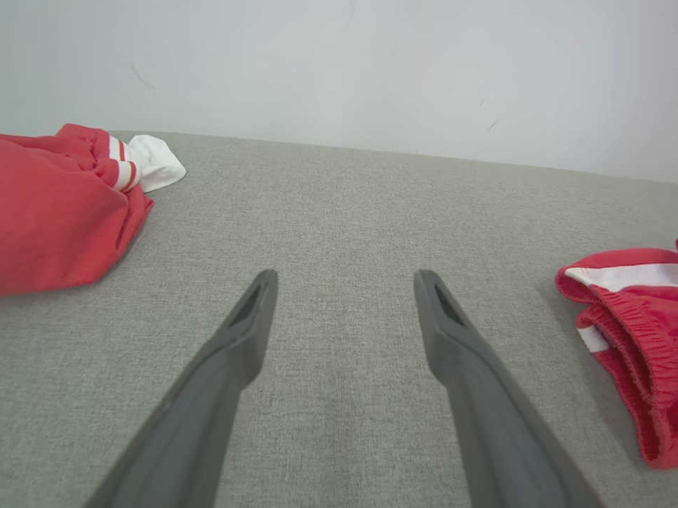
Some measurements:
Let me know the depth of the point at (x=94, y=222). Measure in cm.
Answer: 19.8 centimeters
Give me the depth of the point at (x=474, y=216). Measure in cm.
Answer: 30.2 centimeters
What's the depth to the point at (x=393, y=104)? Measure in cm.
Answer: 53.6 centimeters
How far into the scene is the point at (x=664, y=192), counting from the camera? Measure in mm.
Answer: 435 millimeters
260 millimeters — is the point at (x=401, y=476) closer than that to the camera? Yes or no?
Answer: Yes
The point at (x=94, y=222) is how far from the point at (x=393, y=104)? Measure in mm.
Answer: 463 millimeters
